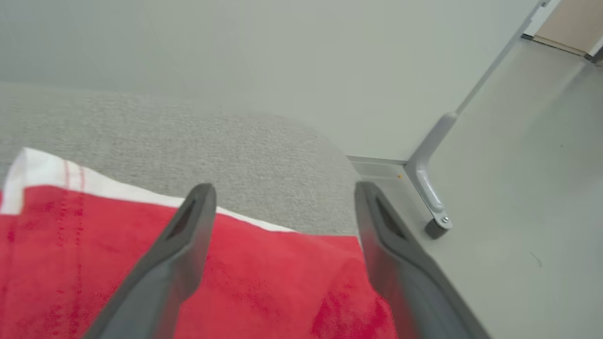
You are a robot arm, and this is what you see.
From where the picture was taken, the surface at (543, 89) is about 90.5 in away.
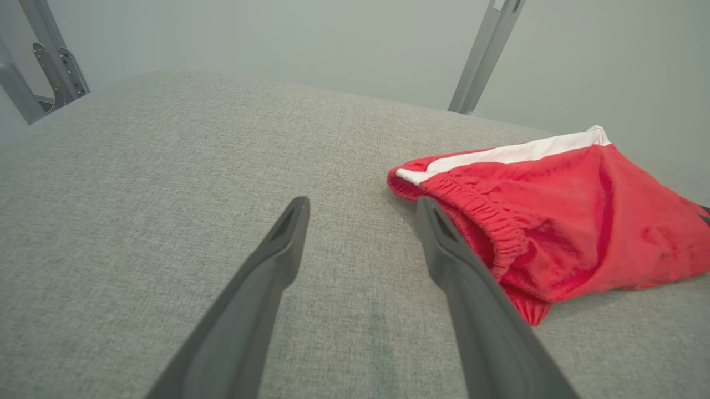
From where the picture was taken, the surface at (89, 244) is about 5.7 in away.
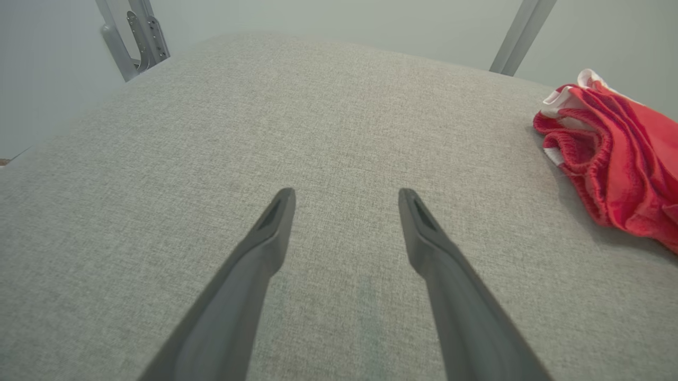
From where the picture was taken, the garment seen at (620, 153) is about 6.2 in away.
